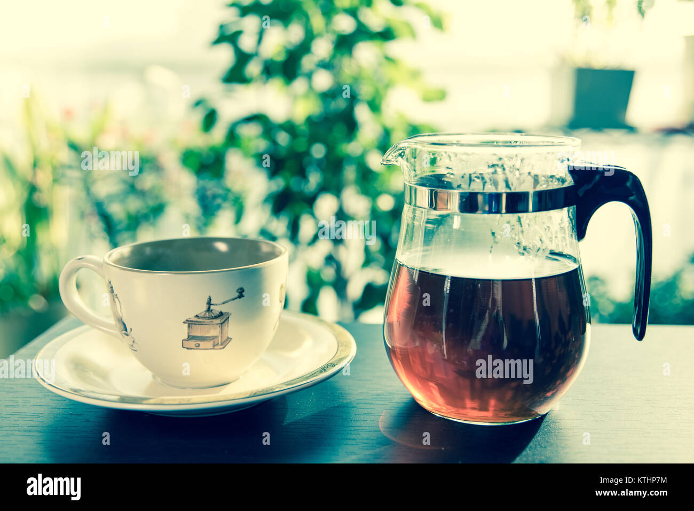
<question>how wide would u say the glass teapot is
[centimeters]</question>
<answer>13.2</answer>
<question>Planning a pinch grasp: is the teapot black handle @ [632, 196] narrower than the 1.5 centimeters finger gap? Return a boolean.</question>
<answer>false</answer>
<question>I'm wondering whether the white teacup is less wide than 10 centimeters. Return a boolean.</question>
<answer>true</answer>
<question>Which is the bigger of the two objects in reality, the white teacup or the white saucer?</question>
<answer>white saucer</answer>
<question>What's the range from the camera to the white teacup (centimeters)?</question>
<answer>39.2</answer>
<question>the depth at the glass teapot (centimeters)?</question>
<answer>37.5</answer>
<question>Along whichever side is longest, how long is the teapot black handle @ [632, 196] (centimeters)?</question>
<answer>8.2</answer>
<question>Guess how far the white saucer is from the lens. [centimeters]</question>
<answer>41.7</answer>
